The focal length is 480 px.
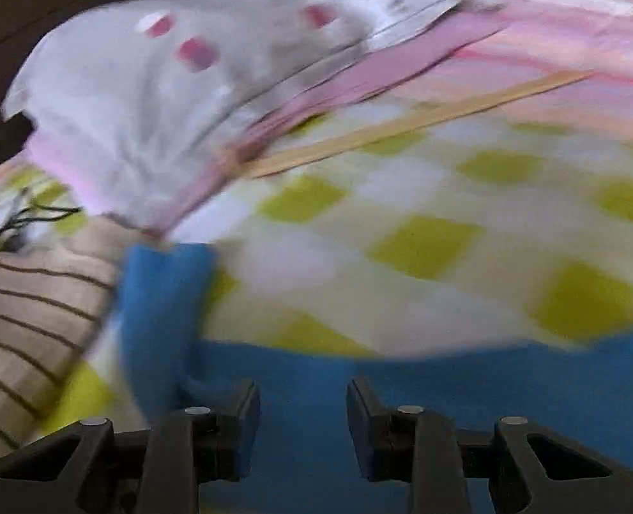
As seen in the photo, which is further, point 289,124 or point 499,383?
point 289,124

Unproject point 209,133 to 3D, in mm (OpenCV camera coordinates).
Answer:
(-92, -109, 401)

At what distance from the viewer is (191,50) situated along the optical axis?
1.332ft

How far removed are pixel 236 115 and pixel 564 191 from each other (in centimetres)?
28.3

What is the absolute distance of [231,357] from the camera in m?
0.25

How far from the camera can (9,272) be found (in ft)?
1.14

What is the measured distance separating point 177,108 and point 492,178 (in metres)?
0.27

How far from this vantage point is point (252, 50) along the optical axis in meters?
0.43

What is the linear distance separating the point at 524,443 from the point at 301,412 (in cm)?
14.8

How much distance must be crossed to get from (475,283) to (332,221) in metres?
0.12

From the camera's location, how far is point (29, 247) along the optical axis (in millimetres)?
424

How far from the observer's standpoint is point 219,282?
0.31 m

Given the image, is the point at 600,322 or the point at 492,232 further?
the point at 492,232

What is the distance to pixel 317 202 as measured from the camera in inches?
13.96

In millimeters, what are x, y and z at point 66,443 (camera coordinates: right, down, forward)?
(-45, 33, 73)

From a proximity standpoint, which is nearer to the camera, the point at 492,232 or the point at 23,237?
the point at 492,232

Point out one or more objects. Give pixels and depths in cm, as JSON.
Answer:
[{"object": "blue garment", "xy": [494, 396], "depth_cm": 18.9}]

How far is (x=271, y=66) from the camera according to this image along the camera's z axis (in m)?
0.44
